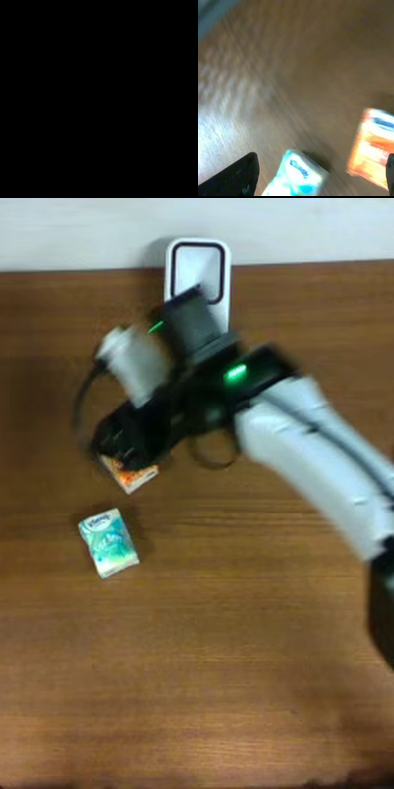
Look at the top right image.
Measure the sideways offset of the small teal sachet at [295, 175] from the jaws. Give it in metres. Estimate: 0.031 metres left.
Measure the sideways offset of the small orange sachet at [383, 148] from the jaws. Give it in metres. Estimate: 0.060 metres right.
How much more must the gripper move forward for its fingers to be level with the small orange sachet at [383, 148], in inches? Looks like 2.5 inches.
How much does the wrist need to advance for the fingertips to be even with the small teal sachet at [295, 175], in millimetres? 74 millimetres or so.
